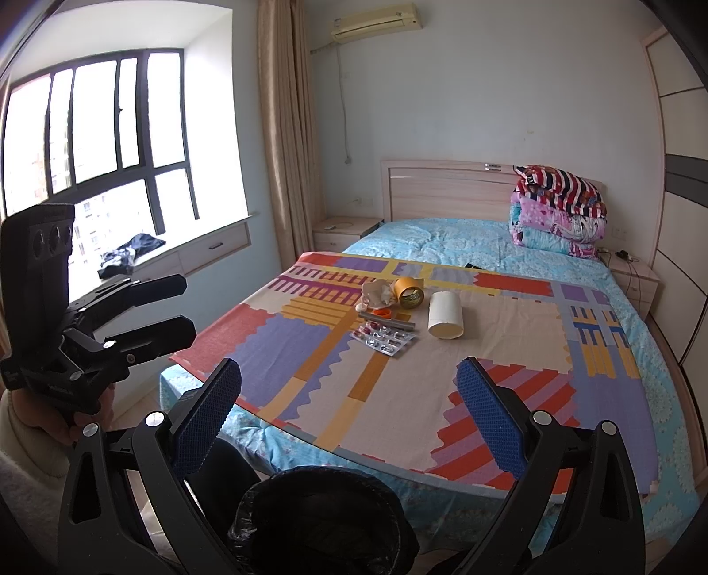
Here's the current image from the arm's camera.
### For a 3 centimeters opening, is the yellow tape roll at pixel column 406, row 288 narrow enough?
Nope

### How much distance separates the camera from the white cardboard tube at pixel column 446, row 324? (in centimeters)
~39.0 centimeters

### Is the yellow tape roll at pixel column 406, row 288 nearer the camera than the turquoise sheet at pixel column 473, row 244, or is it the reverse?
The yellow tape roll

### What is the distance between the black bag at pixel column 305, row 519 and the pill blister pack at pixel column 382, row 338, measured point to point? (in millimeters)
~371 millimeters

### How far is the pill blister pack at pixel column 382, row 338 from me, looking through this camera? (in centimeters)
~42.1 centimeters

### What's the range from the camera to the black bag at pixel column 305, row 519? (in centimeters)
~35.5 centimeters

